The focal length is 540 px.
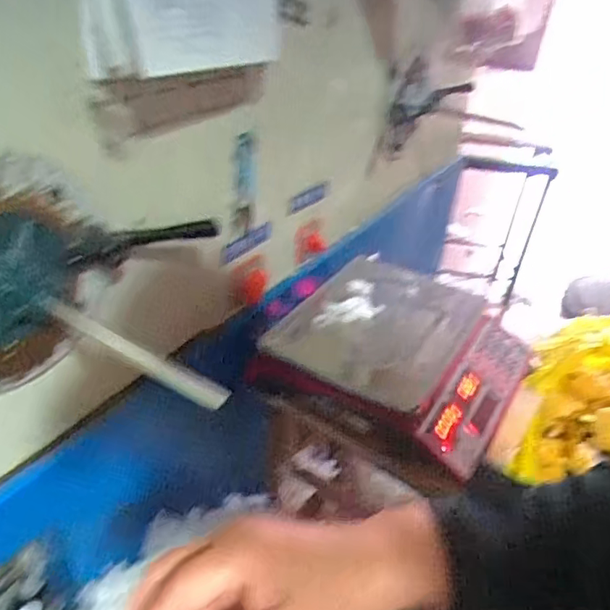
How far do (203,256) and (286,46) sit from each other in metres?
0.249

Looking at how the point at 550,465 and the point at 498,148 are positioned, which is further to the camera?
the point at 498,148

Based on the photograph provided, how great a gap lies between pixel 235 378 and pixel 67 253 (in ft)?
1.045

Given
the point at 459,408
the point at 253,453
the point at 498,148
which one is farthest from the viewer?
the point at 498,148

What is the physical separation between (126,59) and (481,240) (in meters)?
1.767

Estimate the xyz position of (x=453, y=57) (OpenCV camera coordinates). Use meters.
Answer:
(0.276, -0.460, 1.006)

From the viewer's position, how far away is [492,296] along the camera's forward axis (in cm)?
184.0

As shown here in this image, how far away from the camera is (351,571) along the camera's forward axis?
266 mm

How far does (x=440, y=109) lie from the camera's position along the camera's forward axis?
3.247ft

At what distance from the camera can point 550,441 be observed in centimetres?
111.7

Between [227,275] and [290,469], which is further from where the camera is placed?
[290,469]

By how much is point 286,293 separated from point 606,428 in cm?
72.5

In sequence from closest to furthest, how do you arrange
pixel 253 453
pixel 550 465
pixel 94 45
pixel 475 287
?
pixel 94 45
pixel 253 453
pixel 550 465
pixel 475 287

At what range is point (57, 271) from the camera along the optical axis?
439 mm

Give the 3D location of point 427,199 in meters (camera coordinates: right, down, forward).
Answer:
(0.271, -0.232, 1.191)

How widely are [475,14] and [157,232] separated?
0.759 m

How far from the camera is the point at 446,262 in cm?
209.4

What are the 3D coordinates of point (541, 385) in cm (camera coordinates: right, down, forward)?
(47.2, 16.0, 108.0)

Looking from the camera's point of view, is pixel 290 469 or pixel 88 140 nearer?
pixel 88 140

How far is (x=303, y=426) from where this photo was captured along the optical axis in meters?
0.787

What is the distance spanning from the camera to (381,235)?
1.165m

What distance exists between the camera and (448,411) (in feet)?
2.199

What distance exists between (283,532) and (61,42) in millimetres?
367
